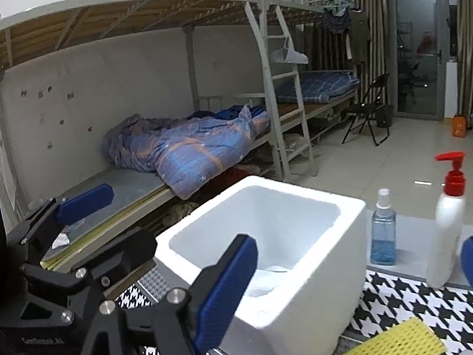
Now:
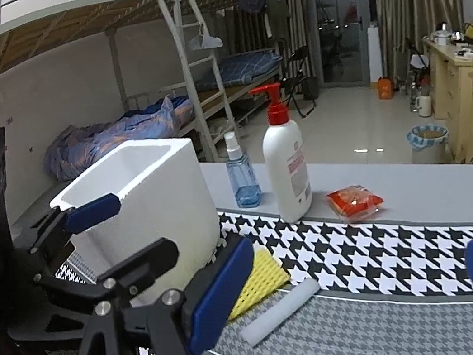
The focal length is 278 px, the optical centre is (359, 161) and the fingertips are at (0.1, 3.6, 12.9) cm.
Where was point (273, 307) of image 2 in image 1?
out of view
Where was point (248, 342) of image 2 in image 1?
out of view
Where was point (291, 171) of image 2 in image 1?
[452, 241]
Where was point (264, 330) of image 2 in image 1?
out of view
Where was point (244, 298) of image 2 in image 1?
out of view
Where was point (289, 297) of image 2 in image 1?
out of view
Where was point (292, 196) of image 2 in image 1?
[446, 264]
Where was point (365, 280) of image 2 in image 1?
out of view
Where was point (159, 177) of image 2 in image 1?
[337, 251]
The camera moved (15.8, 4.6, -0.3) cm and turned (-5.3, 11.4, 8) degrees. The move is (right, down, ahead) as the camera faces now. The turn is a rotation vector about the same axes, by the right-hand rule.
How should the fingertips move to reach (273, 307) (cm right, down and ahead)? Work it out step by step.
In image 1: out of view, so can't triangulate
Depth by eye ~ 25.9 cm
Right of the camera ~ -9.2 cm
Down from the camera ~ 15.7 cm
From the fingertips = (right, down, depth) - fingertips = (-9.2, 15.7, 25.9) - (0.1, 3.6, 12.9) = (-9.3, 12.1, 13.0) cm
Is that point where the fingertips would close? no
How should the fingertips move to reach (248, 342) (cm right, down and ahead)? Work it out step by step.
In image 1: out of view, so can't triangulate
Depth by eye ~ 22.3 cm
Right of the camera ~ -11.2 cm
Down from the camera ~ 18.4 cm
From the fingertips = (right, down, depth) - fingertips = (-11.2, 18.4, 22.3) - (0.1, 3.6, 12.9) = (-11.3, 14.8, 9.4) cm
Is that point where the fingertips would close? no
